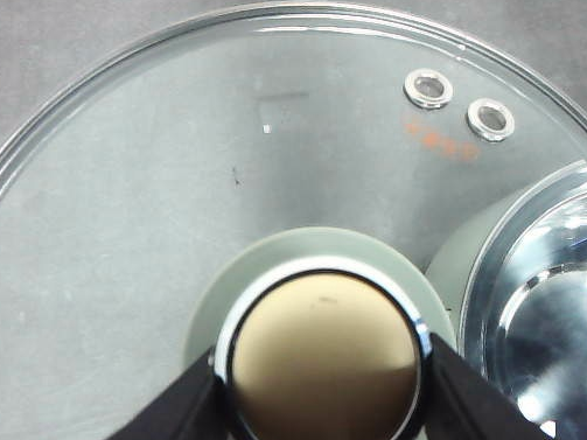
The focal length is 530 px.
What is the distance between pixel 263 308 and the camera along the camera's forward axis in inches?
4.26

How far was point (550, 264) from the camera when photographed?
0.350 metres

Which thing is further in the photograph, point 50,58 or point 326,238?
point 50,58

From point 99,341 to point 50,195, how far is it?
0.124 meters

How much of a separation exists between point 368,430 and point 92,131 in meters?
0.410

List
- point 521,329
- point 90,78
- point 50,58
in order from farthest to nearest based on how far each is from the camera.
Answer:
point 50,58 > point 521,329 > point 90,78

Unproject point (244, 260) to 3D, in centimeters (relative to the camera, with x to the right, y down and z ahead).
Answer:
(-1.2, 1.0, 12.8)

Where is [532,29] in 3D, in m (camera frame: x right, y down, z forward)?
(0.212, -0.169, 0.459)

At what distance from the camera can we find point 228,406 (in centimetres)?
10.9

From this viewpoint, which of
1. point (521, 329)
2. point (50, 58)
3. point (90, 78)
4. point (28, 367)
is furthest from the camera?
point (50, 58)

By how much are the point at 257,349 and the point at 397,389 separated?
2.9 centimetres

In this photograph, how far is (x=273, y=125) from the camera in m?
0.446

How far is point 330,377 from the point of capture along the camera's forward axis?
0.104 meters

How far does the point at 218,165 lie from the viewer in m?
0.441

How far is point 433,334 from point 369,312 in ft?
0.076

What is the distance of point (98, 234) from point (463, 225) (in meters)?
0.288

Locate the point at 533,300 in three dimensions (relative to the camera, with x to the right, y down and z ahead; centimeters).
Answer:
(16.7, 5.6, 35.8)

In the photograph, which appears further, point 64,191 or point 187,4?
point 187,4

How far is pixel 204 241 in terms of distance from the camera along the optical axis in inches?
16.80

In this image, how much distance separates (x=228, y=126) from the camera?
44.7 centimetres

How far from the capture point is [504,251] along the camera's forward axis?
28.2 cm

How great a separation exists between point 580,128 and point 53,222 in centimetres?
39.0

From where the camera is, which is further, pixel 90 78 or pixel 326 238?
pixel 90 78
